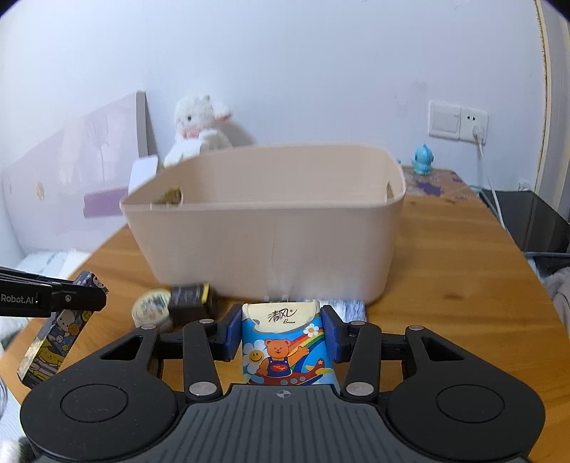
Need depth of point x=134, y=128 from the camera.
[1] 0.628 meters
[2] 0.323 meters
1
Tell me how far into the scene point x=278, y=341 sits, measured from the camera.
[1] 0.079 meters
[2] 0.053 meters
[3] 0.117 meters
3
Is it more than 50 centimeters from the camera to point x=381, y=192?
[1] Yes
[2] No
2
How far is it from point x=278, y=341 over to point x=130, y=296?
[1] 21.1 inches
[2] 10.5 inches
2
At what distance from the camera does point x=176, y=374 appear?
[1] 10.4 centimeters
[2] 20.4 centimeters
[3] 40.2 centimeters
2
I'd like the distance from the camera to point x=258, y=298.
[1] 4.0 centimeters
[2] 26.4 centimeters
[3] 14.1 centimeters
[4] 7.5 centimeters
2
